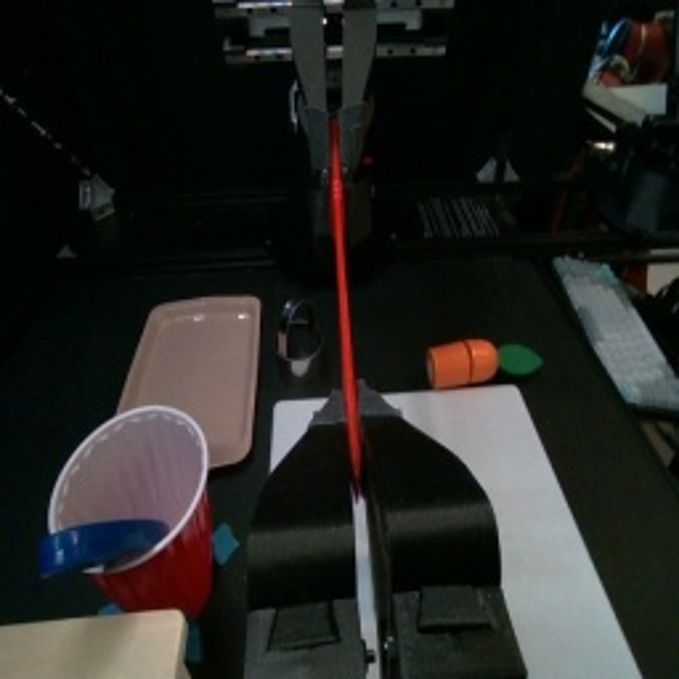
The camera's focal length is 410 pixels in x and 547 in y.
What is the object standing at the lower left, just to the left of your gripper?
It is a cup that is red on the outside and white on the inside.
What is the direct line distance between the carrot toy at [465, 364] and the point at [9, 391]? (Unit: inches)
21.8
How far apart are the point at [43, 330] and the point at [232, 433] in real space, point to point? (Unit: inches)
13.5
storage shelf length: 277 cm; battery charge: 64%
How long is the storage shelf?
277 cm
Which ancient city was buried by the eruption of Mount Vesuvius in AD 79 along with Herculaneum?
Pompeii was buried by that eruption along with Herculaneum.
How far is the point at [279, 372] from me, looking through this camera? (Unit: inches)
19.6
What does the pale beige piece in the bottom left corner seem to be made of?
Light-coloured wood
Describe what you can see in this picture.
A thin red stick runs from your black gripper to another gripper opposite, above a dark surface holding a pinkish tray, a cup with a blue object in it, an orange carrot toy, a small metal item and a white sheet.
